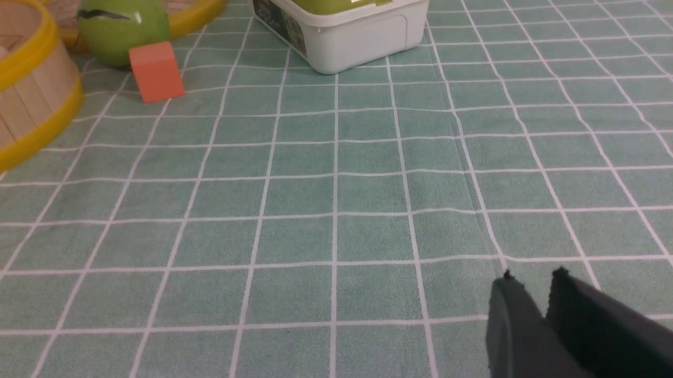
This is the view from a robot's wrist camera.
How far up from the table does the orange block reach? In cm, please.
3.8 centimetres
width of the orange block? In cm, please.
3.6 centimetres
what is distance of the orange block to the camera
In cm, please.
39.8 centimetres
